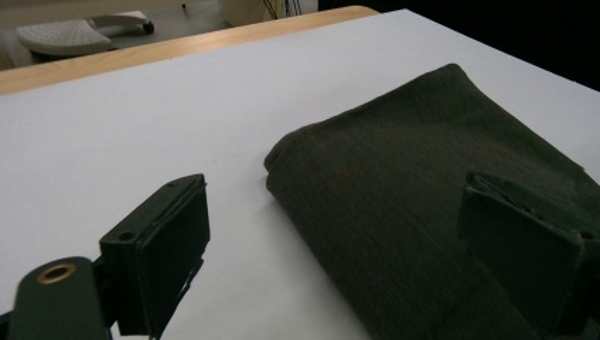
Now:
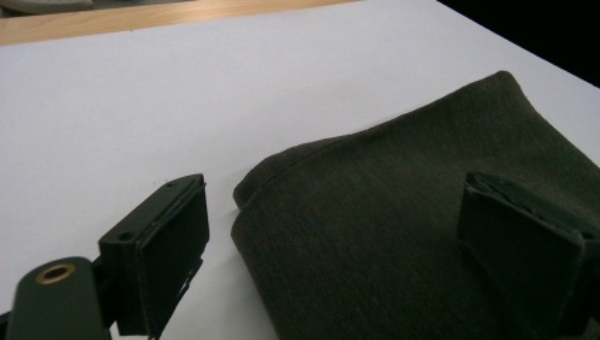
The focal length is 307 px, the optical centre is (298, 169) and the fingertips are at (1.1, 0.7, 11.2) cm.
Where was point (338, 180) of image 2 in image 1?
[336, 140]
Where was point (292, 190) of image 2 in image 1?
[306, 148]
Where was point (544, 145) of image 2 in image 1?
[483, 112]
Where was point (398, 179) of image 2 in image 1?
[376, 137]
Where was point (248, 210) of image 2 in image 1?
[278, 164]
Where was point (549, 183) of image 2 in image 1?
[488, 137]
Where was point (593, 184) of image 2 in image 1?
[521, 137]
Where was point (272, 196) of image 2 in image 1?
[293, 153]
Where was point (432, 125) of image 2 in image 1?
[399, 103]
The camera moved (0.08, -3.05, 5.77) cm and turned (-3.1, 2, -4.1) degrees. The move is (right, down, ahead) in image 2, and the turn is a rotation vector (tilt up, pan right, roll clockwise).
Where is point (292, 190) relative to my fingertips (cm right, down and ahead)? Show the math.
In image 1: (306, 148)
Lens distortion: small
Corrected for the turn = (306, 148) rotated by (3.1, -2, 4.1) degrees = (297, 132)
Shift in y = 132 − 190 = -58 px
Pixels from centre = 132 − 169 = -37 px
Depth = (focal length × move down − pixels from centre × move ahead) ÷ shift = (307 × (-3.05) − (-37) × 5.77) ÷ (-58) = (-936.35 − (-213.49)) ÷ (-58) = -722.86 ÷ (-58) = 12.5 cm
Right of the camera = (x − centre x) × depth ÷ focal length = (292 − 298) × 12.5 ÷ 307 = -0.2 cm
Down from the camera = (y − centre y) × depth ÷ focal length = (190 − 169) × 12.5 ÷ 307 = 0.9 cm
From the fingertips = (right, down, depth) − fingertips = (-0.2, 0.9, 12.5) − (1.1, 0.7, 11.2) = (-1.3, 0.2, 1.3) cm
Between the fingers? maybe
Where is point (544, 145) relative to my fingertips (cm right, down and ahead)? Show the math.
In image 1: (483, 112)
Lens distortion: small
Corrected for the turn = (483, 112) rotated by (3.1, -2, 4.1) degrees = (475, 109)
Shift in x = 475 − 544 = -69 px
Pixels from centre = 475 − 298 = 177 px
Depth = (focal length × move right − pixels from centre × move ahead) ÷ shift = (307 × 0.08 − 177 × 5.77) ÷ (-69) = (24.56 − 1021.29) ÷ (-69) = -996.73 ÷ (-69) = 14.4 cm
Right of the camera = (x − centre x) × depth ÷ focal length = (544 − 298) × 14.4 ÷ 307 = 11.5 cm
Down from the camera = (y − centre y) × depth ÷ focal length = (145 − 169) × 14.4 ÷ 307 = -1.1 cm
From the fingertips = (right, down, depth) − fingertips = (11.5, -1.1, 14.4) − (1.1, 0.7, 11.2) = (10.4, -1.8, 3.2) cm
Between the fingers? no
